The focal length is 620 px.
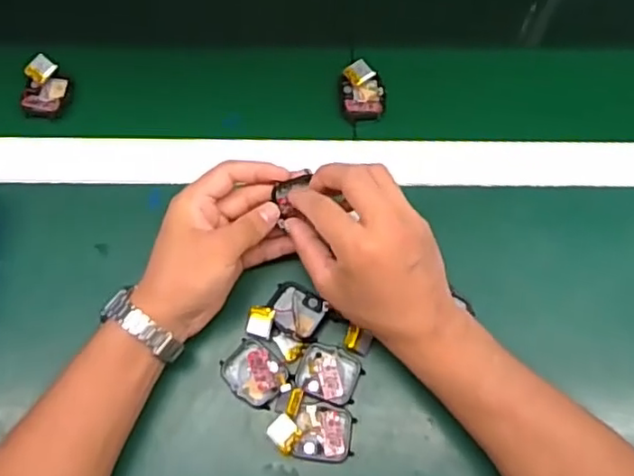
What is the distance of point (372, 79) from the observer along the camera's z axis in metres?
0.536

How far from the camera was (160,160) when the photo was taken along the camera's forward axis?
2.405 ft

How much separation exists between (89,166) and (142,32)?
0.522 metres

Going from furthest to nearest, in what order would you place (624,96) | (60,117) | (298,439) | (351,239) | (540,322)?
(624,96) > (60,117) > (540,322) > (298,439) > (351,239)

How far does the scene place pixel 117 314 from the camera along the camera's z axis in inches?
16.21

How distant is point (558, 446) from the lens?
377 mm

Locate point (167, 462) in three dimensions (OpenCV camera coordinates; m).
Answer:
(-0.103, 0.155, 0.426)

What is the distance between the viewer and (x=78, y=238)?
19.21 inches

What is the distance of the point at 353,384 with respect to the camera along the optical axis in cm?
44.8

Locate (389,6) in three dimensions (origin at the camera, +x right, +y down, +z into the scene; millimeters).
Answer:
(138, -441, 1200)

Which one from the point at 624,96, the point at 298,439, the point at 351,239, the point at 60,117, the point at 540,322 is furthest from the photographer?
the point at 624,96

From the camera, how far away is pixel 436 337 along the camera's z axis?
1.332 feet

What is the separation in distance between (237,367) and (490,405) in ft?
0.584

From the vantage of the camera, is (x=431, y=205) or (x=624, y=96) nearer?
(x=431, y=205)

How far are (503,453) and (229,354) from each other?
0.658 ft

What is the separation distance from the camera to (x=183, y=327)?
16.86 inches

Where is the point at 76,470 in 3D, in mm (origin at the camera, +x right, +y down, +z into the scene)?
(-150, 145, 386)

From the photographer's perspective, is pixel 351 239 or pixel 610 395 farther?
pixel 610 395

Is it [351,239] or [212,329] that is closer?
[351,239]

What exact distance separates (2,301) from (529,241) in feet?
1.336

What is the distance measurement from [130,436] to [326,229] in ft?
0.650

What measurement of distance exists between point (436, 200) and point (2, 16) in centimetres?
97.5

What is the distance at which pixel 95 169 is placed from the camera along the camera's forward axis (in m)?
0.693
